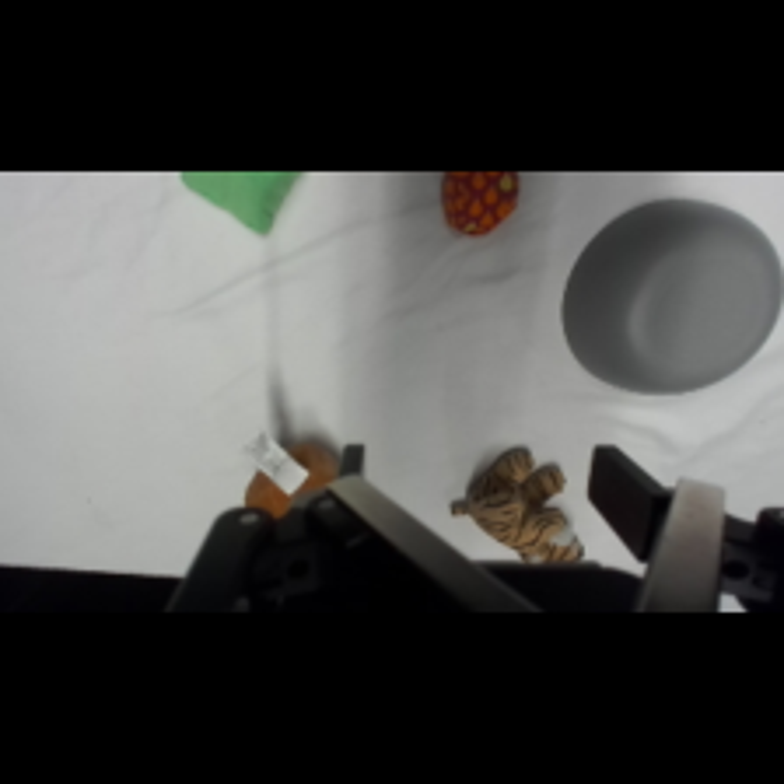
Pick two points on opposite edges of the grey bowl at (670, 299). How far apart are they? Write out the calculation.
True size ≈ 15.3 cm
Opposite edges: (673, 201), (673, 390)
Apparent size = 390 - 201 = 189 px
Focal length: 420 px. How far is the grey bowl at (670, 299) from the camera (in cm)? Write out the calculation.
Depth = focal length · true size / apparent size = 420 · 15.3 / 189 = 34.0 cm
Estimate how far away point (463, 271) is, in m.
0.386
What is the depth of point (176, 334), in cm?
41.7
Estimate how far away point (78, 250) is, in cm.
39.4
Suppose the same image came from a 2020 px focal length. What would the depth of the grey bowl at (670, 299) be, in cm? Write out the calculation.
Depth = focal length · true size / apparent size = 2020 · 15.3 / 189 = 163.5 cm
